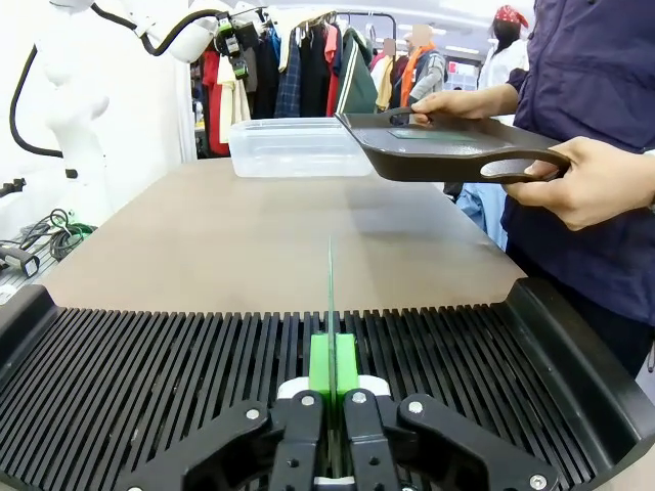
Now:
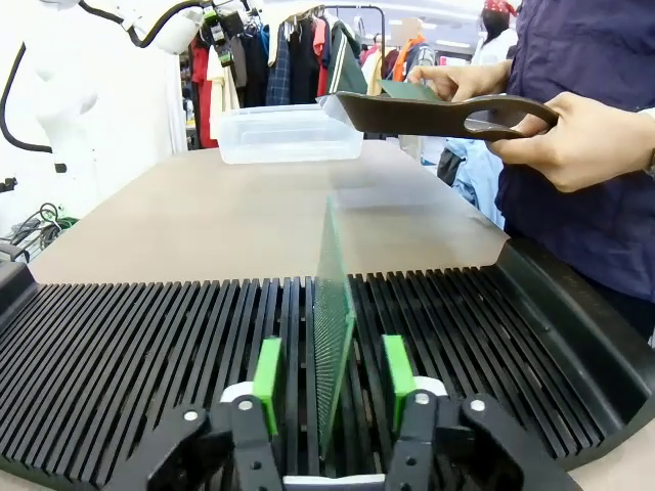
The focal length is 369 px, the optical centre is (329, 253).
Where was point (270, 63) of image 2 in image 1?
[281, 69]
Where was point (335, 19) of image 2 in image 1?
[346, 26]
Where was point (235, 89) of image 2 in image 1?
[246, 94]
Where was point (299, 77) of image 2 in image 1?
[309, 83]
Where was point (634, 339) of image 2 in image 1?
[626, 381]
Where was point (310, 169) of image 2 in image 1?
[323, 186]
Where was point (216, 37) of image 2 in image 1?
[231, 49]
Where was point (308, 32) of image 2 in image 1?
[320, 38]
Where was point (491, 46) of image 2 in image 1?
[502, 56]
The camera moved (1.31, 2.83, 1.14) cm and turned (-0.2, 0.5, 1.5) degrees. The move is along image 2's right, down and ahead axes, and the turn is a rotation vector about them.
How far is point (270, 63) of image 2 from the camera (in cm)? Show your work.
Match in image 1: (281, 69)
Lens distortion: too large to triangulate
Depth by eye: about 166.7 cm
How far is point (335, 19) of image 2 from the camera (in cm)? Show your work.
Match in image 1: (346, 26)
Lens distortion: too large to triangulate
Depth by eye: about 166.1 cm
